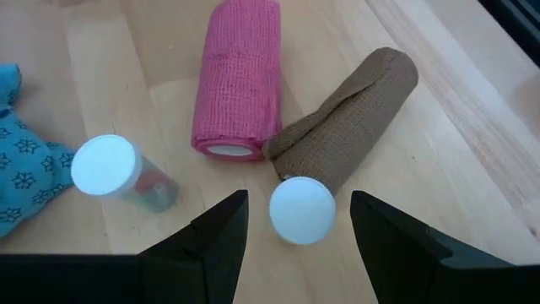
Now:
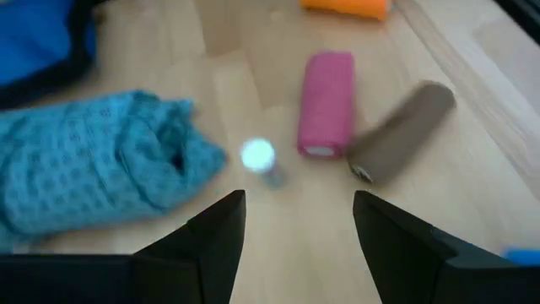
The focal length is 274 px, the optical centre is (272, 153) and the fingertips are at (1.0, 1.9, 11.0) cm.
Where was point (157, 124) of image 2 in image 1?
out of view
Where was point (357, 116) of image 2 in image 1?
[284, 97]
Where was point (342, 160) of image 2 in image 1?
[265, 161]
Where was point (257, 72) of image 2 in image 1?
[140, 32]
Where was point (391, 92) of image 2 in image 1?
[331, 65]
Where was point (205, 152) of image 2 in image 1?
[27, 160]
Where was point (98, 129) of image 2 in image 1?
out of view
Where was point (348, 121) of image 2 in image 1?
[272, 105]
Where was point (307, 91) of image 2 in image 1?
[209, 58]
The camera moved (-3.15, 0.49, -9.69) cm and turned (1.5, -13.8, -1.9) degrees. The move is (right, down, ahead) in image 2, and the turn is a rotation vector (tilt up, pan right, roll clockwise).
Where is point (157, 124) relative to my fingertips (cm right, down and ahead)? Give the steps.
Same point in image 1: out of view, so can't triangulate
Depth ≈ 26.2 cm
Right of the camera = (x − centre x) × depth / focal length = (157 − 272) × 26.2 / 274 = -11.0 cm
Down from the camera = (y − centre y) × depth / focal length = (124 − 153) × 26.2 / 274 = -2.8 cm
Offset = (right, down, depth) − fingertips = (-11.0, -2.8, 26.2) − (1.0, 1.9, 11.0) = (-12.0, -4.7, 15.2) cm
Is that point where the fingertips would close? no
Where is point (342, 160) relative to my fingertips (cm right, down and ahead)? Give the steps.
Same point in image 1: (265, 161)
Lens distortion: small
With the camera's turn undone = (265, 161) rotated by (-1.5, 13.8, 1.9) degrees = (332, 169)
Shift in x = 332 − 342 = -10 px
Pixels from centre = 332 − 272 = 60 px
Depth = (focal length × move right − pixels from centre × move ahead) / shift = (274 × (-3.15) − 60 × (-9.69)) / (-10) = (-863.1 − (-581.4)) / (-10) = -281.7 / (-10) = 28.2 cm
Right of the camera ≈ 7.3 cm
Down from the camera ≈ 0.6 cm
Offset = (right, down, depth) − fingertips = (7.3, 0.6, 28.2) − (1.0, 1.9, 11.0) = (6.3, -1.3, 17.2) cm
Is that point where the fingertips would close? no
